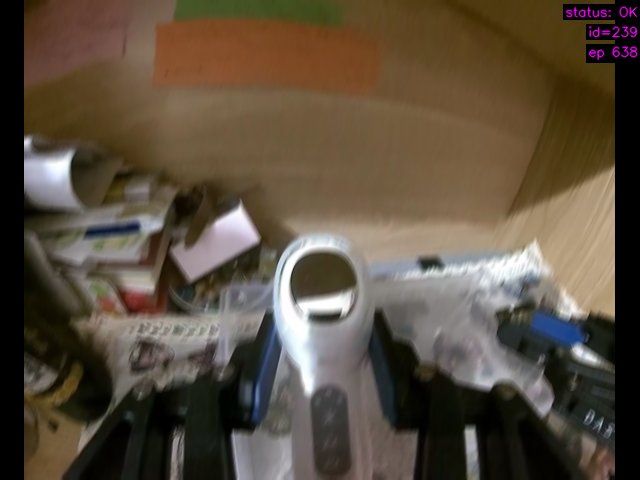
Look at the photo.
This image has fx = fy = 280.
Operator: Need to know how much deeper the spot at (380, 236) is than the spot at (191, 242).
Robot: 17.9 cm.
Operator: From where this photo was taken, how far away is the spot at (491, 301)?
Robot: 32.2 cm.
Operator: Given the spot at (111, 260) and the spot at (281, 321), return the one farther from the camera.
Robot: The spot at (111, 260).
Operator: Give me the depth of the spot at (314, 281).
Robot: 10.7 cm.
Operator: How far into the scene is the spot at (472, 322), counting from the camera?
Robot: 28.9 cm.
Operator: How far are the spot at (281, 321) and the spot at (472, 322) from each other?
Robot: 28.3 cm.
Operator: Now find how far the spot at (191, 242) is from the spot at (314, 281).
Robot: 12.4 cm.
